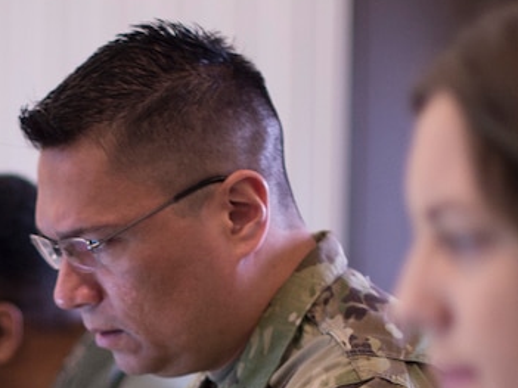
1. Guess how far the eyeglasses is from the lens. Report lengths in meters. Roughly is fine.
1.8 m.
